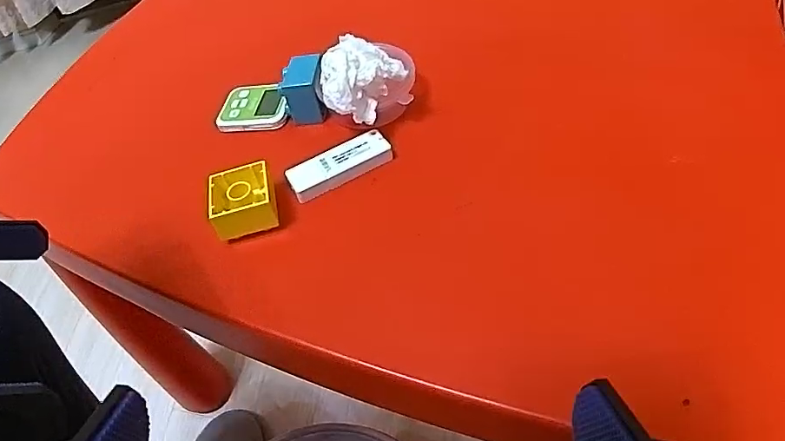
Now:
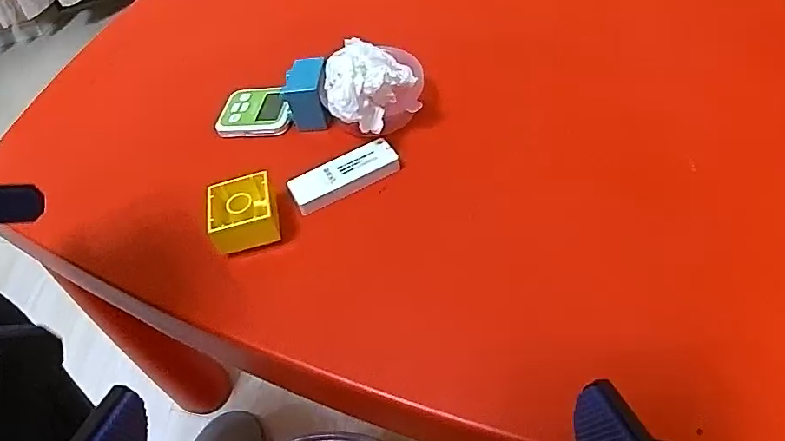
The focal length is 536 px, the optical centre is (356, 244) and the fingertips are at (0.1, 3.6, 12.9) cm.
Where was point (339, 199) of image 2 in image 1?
[335, 187]
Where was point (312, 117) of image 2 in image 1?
[308, 111]
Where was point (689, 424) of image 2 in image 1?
[679, 401]
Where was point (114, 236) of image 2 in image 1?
[115, 225]
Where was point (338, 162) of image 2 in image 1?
[333, 152]
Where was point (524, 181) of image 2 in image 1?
[514, 168]
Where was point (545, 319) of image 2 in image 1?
[539, 301]
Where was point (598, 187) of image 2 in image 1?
[587, 176]
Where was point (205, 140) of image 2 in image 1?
[205, 134]
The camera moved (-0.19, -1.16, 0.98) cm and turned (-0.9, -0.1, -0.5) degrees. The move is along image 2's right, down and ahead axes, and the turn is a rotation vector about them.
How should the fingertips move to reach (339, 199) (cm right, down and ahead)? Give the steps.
Same point in image 1: (335, 187)
Lens distortion: small
Without the rotation = (335, 187) rotated by (0.9, 0.1, 0.5) degrees = (336, 178)
Disparity in y = 178 − 199 = -21 px
Pixels from centre = 178 − 244 = -66 px
Depth = (focal length × move down − pixels from centre × move ahead) ÷ disparity = (536 × (-1.16) − (-66) × 0.98) ÷ (-21) = (-621.76 − (-64.68)) ÷ (-21) = -557.08 ÷ (-21) = 26.5 cm
Right of the camera = (x − centre x) × depth ÷ focal length = (339 − 356) × 26.5 ÷ 536 = -0.8 cm
Down from the camera = (y − centre y) × depth ÷ focal length = (199 − 244) × 26.5 ÷ 536 = -2.2 cm
Offset = (right, down, depth) − fingertips = (-0.8, -2.2, 26.5) − (0.1, 3.6, 12.9) = (-0.9, -5.8, 13.6) cm
Is that point where the fingertips would close? no
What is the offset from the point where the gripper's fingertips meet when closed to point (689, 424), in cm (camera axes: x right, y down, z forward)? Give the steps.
Same point in image 1: (679, 401)
Lens distortion: too large to triangulate
Depth by eye ≈ 17.4 cm
Right of the camera ≈ 13.2 cm
Down from the camera ≈ 7.2 cm
Offset = (right, down, depth) − fingertips = (13.2, 7.2, 17.4) − (0.1, 3.6, 12.9) = (13.1, 3.6, 4.5) cm
Is that point where the fingertips would close? no
